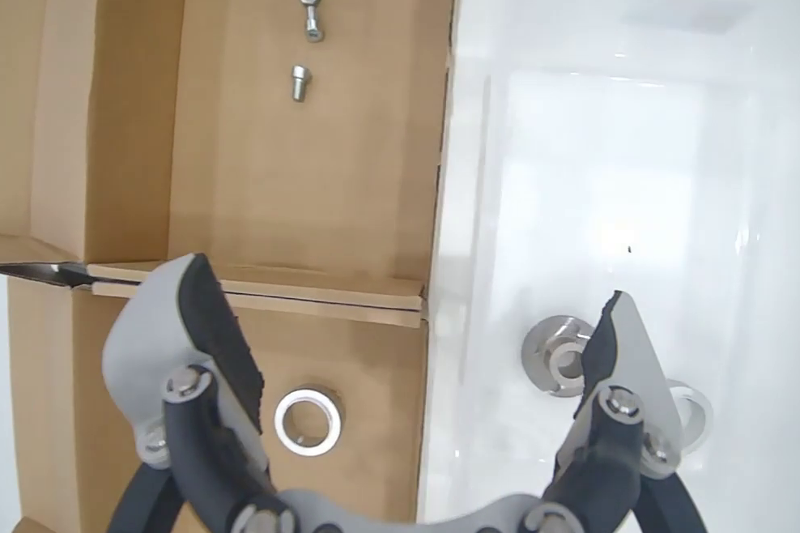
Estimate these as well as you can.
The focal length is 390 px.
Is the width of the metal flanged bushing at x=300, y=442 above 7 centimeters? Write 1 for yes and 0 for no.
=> 0
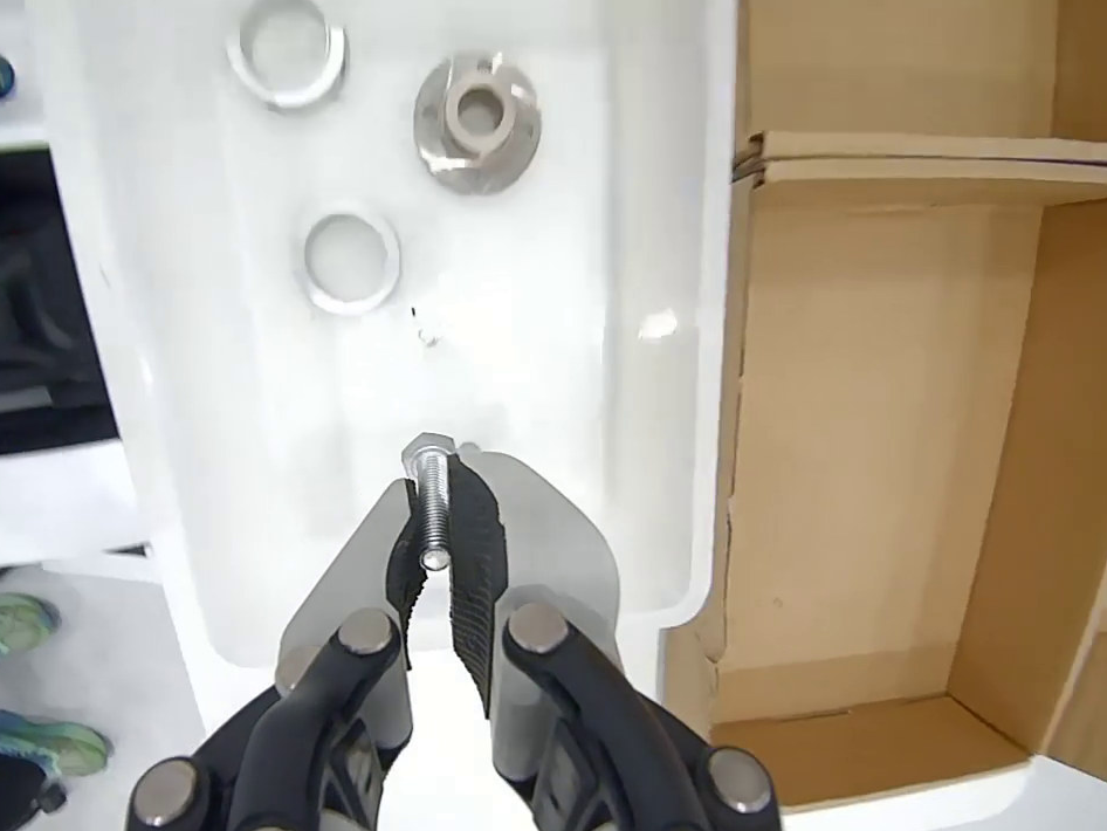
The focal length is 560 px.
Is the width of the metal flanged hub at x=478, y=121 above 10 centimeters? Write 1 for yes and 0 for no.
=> 0
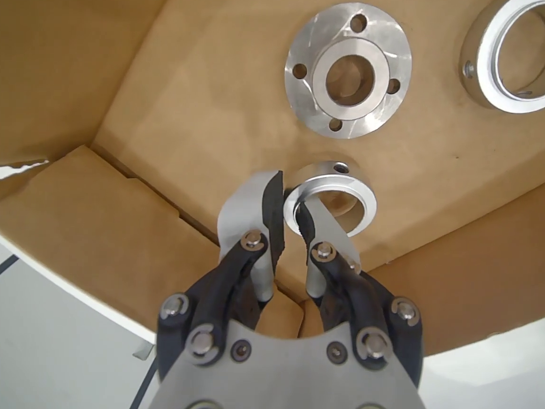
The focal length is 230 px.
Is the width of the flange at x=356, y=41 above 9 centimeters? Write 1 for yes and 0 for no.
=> 0
